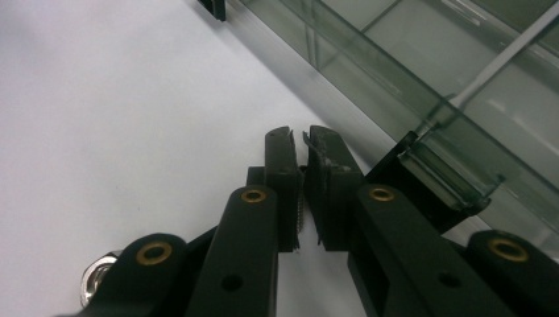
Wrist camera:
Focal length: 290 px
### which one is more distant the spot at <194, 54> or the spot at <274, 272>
spot at <194, 54>

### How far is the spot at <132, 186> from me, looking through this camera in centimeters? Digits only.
11.7

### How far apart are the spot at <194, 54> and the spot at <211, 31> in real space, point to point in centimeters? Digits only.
1.4

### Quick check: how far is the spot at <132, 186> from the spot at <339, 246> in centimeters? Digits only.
8.6

